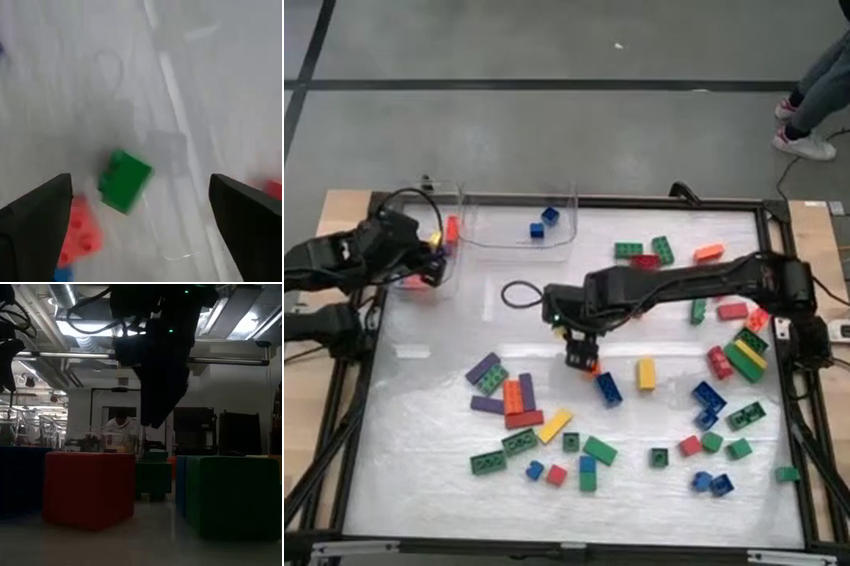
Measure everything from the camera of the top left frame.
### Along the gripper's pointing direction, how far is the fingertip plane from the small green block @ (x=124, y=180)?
3.4 cm

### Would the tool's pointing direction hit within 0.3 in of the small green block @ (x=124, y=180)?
no

